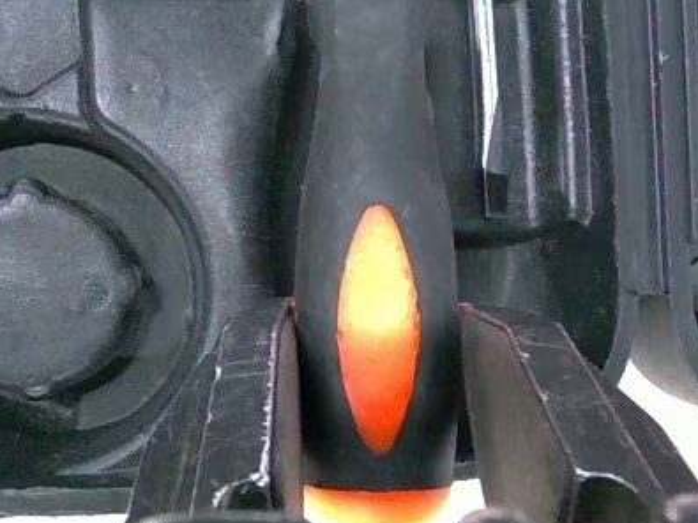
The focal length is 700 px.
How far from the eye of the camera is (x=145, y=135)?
113mm

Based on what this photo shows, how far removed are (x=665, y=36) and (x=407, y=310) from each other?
88 mm

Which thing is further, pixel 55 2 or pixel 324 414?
pixel 55 2

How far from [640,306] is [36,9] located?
0.416 feet

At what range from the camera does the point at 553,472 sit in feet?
0.211

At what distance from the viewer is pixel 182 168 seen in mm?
114

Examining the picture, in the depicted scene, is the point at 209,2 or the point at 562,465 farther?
the point at 209,2

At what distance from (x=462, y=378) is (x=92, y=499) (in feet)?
0.191

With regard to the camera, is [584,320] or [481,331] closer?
[481,331]

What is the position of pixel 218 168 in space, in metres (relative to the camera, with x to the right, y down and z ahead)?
(-0.022, -0.015, 0.116)

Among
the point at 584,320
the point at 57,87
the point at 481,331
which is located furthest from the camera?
the point at 584,320

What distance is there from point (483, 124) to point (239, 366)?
8.2 cm

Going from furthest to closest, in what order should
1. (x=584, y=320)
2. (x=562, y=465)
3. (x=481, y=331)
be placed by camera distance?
(x=584, y=320), (x=481, y=331), (x=562, y=465)

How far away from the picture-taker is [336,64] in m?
0.098

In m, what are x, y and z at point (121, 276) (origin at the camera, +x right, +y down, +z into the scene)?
(-0.037, 0.002, 0.111)

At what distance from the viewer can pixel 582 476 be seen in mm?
60

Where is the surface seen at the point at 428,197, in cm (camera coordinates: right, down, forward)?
(1.1, -0.9, 9.5)

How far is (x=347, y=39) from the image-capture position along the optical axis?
99 mm

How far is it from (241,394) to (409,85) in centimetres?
5.1

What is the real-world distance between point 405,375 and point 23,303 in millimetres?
60

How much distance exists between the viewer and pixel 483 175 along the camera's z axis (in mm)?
137

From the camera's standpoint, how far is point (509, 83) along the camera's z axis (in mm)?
140

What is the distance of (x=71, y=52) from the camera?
4.52 inches
